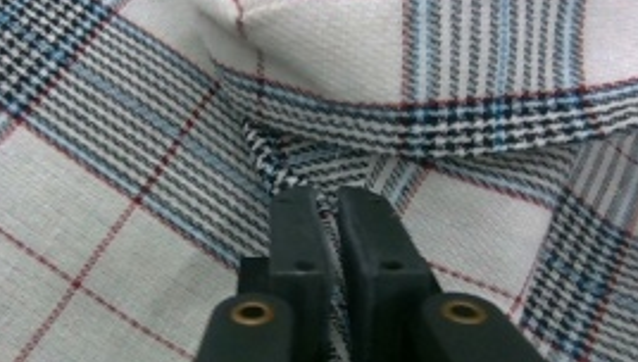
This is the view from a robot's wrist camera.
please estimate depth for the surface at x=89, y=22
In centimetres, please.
It's about 15.1 centimeters away.
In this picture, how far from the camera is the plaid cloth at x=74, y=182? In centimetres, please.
Roughly 13.8 centimeters from the viewpoint.
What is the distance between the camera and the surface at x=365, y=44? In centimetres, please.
Its depth is about 13.2 centimeters.
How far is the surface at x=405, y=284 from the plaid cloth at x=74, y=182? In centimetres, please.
That's roughly 10.1 centimeters.
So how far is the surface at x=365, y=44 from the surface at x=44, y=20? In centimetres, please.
Best guess: 9.6 centimeters.
